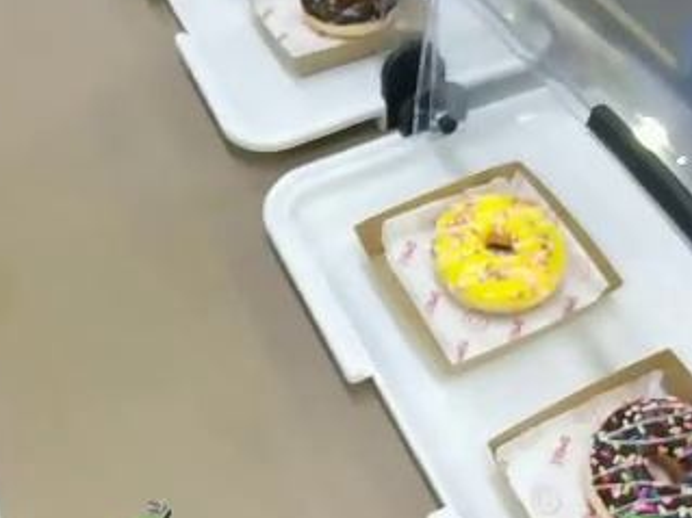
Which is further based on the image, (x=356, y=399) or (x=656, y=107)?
(x=356, y=399)

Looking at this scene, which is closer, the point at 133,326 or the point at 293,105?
the point at 133,326

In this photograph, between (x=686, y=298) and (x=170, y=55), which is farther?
(x=170, y=55)

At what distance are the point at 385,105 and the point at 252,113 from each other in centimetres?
11.4

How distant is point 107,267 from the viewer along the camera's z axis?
0.574 m

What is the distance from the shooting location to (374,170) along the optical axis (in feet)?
1.942

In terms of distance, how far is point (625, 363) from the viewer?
0.500 m

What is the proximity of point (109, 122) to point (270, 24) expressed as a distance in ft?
0.593

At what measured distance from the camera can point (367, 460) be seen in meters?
0.476

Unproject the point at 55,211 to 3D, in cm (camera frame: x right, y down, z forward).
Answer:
(-23.6, -4.1, 61.1)

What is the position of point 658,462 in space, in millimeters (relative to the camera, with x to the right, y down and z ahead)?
(181, 116, 420)

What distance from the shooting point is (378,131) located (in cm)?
64.4

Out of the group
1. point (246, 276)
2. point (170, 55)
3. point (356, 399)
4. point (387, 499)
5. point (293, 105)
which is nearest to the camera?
point (387, 499)

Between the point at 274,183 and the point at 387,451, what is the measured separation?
0.786 feet

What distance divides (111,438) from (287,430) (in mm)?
117

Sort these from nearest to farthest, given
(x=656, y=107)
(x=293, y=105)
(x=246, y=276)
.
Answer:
(x=656, y=107), (x=246, y=276), (x=293, y=105)

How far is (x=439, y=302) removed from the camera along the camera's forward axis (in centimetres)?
53.4

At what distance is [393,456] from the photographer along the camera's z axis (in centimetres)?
47.6

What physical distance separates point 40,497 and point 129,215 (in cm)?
23.4

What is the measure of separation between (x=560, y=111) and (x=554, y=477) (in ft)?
1.056

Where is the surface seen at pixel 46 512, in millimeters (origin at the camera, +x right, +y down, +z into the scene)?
(-192, 160, 459)

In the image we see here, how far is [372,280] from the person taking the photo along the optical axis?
0.545 m

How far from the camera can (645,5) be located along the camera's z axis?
220.6 centimetres
